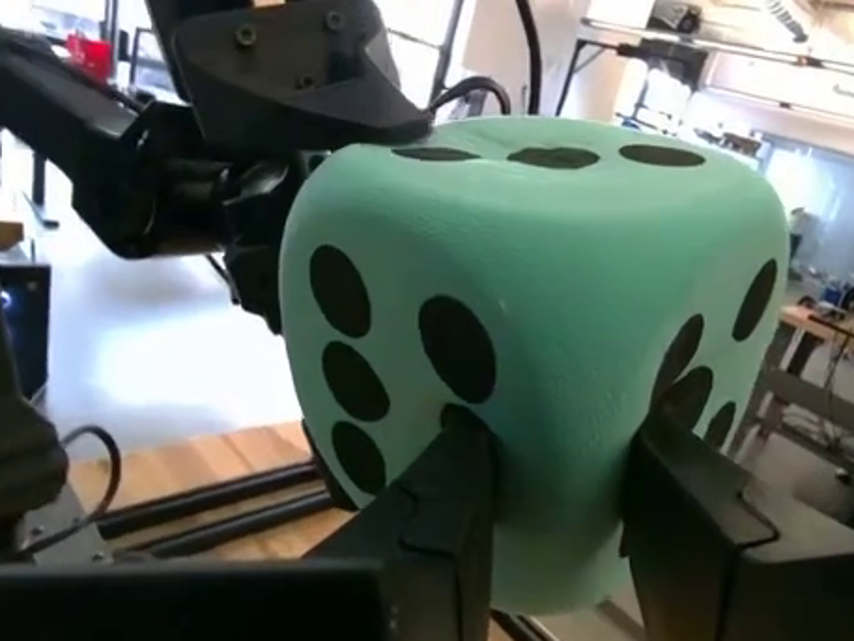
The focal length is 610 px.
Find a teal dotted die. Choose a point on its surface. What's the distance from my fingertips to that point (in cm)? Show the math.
Where the fingertips would meet: at (567, 438), depth: about 10.9 cm
Teal dotted die: at (533, 258), depth: about 8.8 cm
Forward = object depth - fingertip depth = 8.8 - 10.9 = -2.1 cm
Right of the fingertips: about -0.7 cm
Down from the fingertips: about -2.9 cm
Total distance = sqrt(forward^2 + right^2 + down^2) = sqrt((-2.1)^2 + (-0.7)^2 + (-2.9)^2) = 3.6 cm
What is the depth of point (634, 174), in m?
0.111
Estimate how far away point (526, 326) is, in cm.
8.8
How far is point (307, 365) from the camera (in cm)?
13.3
